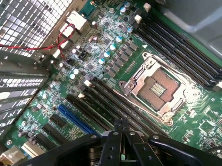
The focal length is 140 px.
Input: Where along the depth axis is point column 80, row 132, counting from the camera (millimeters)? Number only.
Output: 216
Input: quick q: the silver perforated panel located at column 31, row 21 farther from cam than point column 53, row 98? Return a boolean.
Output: False
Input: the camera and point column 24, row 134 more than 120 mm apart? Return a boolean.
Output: True
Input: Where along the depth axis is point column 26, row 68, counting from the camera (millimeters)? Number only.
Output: 172
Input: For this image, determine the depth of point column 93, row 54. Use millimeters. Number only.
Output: 211
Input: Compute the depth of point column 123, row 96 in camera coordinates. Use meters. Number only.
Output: 0.195
